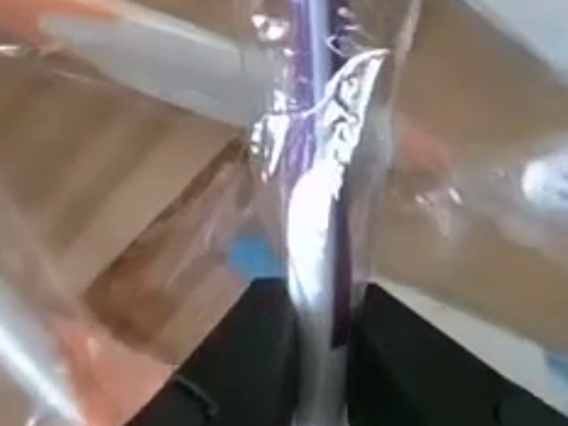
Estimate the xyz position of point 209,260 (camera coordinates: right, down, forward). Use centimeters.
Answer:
(-1.4, 0.9, 14.6)

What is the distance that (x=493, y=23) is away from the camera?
136 millimetres

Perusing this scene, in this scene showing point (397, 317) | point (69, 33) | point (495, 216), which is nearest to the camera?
point (397, 317)

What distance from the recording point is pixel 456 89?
139mm

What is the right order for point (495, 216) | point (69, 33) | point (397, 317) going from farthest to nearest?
point (495, 216)
point (69, 33)
point (397, 317)

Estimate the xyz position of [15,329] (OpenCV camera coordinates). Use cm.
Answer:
(-4.9, 2.1, 14.3)

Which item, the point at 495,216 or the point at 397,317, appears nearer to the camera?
the point at 397,317

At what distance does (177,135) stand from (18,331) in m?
0.047

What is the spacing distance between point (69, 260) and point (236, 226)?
31mm

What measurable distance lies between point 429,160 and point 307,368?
2.30 inches

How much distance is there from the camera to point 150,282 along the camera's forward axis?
146 millimetres

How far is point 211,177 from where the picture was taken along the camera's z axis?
0.140 metres

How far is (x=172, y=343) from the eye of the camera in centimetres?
15.1

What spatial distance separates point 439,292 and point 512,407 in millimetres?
82

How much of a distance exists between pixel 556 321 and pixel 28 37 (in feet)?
0.368

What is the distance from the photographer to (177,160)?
0.139 m

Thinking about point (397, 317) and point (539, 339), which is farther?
point (539, 339)

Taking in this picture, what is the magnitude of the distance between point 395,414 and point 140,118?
7.9cm

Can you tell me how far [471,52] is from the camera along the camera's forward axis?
137 millimetres

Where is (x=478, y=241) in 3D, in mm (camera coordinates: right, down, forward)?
(36, 5, 150)

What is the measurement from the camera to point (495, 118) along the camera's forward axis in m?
0.142

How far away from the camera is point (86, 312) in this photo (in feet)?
0.484
